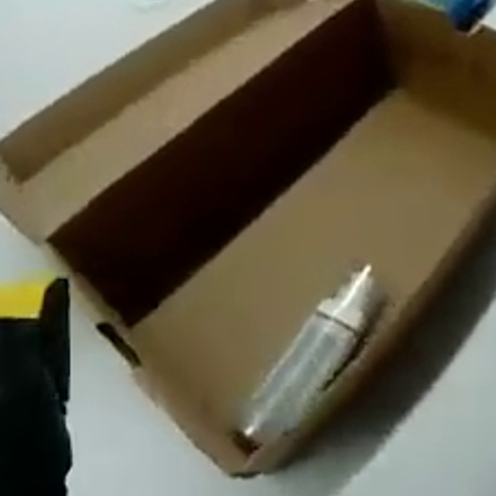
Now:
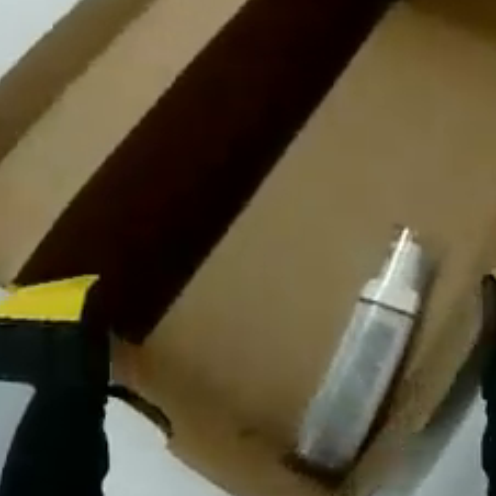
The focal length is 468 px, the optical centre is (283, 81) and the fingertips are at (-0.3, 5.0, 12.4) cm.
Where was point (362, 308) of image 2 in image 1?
[317, 320]
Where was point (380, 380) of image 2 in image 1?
[318, 378]
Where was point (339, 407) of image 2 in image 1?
[282, 391]
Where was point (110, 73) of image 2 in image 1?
[149, 113]
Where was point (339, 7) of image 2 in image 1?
[343, 86]
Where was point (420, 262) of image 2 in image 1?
[370, 291]
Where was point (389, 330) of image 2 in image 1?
[334, 340]
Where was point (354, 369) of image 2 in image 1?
[303, 367]
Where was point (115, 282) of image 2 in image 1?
[124, 268]
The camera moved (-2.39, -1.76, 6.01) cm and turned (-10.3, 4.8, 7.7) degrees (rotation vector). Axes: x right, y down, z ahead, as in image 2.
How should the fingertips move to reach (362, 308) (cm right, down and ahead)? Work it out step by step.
Match in image 1: (317, 320)
Lens distortion: large, but it has little effect on this depth
Without the rotation = (317, 320) rotated by (10.3, -4.8, -7.7) degrees = (301, 218)
Shift in y = 218 − 308 = -90 px
Pixels from centre = 218 − 81 = 137 px
Depth = (focal length × move down − pixels from centre × move ahead) ÷ shift = (468 × (-1.76) − 137 × 6.01) ÷ (-90) = (-823.68 − 823.37) ÷ (-90) = -1647.05 ÷ (-90) = 18.3 cm
Right of the camera ≈ 3.4 cm
Down from the camera ≈ 9.8 cm
Offset = (right, down, depth) − fingertips = (3.4, 9.8, 18.3) − (-0.3, 5.0, 12.4) = (3.7, 4.8, 5.9) cm
Between the fingers? no
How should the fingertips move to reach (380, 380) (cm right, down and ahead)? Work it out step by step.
Match in image 1: (318, 378)
Lens distortion: large, but it has little effect on this depth
Without the rotation = (318, 378) rotated by (10.3, -4.8, -7.7) degrees = (308, 266)
Shift in y = 266 − 380 = -114 px
Pixels from centre = 266 − 81 = 185 px
Depth = (focal length × move down − pixels from centre × move ahead) ÷ shift = (468 × (-1.76) − 185 × 6.01) ÷ (-114) = (-823.68 − 1111.85) ÷ (-114) = -1935.53 ÷ (-114) = 17.0 cm
Right of the camera ≈ 4.2 cm
Down from the camera ≈ 13.1 cm
Offset = (right, down, depth) − fingertips = (4.2, 13.1, 17.0) − (-0.3, 5.0, 12.4) = (4.5, 8.1, 4.6) cm
Between the fingers? no
